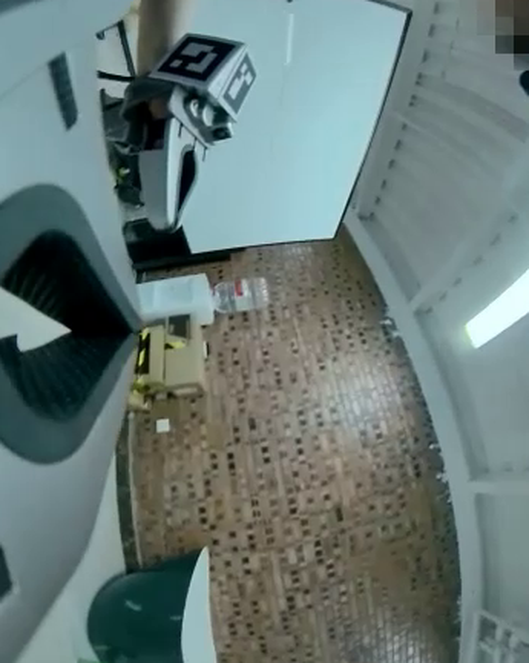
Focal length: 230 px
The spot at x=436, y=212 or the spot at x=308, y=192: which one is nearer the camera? The spot at x=308, y=192.
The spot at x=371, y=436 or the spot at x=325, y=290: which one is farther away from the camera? The spot at x=325, y=290.
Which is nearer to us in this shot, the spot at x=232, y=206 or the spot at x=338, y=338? The spot at x=232, y=206.
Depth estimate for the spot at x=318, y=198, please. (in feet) 3.4 feet.
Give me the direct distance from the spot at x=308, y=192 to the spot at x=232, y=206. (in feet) 1.2 feet.
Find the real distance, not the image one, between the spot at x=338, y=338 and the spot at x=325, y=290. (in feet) 1.6 feet.
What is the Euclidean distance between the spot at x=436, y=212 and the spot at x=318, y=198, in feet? 5.0 feet.
